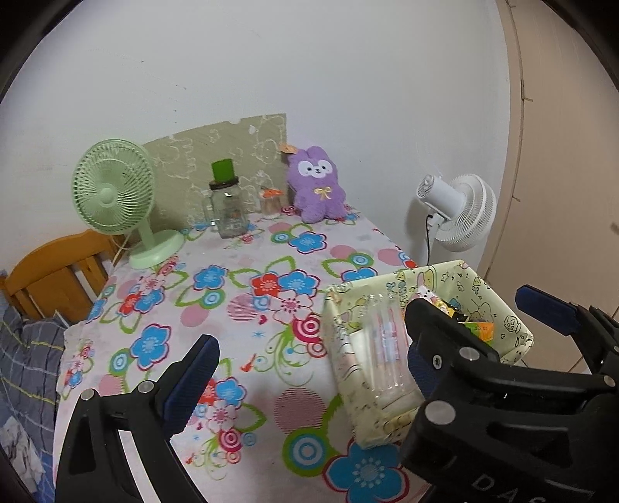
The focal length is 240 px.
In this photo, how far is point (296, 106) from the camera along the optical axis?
540 mm

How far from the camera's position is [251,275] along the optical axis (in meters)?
0.43

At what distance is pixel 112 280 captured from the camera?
0.44 metres

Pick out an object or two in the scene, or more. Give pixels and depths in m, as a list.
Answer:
- bench (232,294): 0.390 m
- purple plush (316,184): 0.565 m

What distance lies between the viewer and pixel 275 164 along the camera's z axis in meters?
0.62

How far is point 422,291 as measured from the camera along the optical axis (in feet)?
0.83

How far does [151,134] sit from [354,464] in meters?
0.78

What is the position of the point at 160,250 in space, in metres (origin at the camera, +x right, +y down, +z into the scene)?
(-0.371, -0.048, 0.496)

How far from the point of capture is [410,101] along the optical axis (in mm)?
596

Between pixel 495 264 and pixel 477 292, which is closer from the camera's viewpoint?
pixel 477 292

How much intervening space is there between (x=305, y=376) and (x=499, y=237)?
1237 millimetres

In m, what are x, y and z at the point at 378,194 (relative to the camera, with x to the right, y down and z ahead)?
(0.228, -0.263, 0.769)

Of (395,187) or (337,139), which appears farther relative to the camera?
(395,187)

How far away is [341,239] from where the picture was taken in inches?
20.36

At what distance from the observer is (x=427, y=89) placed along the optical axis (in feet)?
1.89

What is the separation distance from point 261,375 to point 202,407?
87mm

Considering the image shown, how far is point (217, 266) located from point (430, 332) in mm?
448

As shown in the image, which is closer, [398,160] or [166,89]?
[166,89]
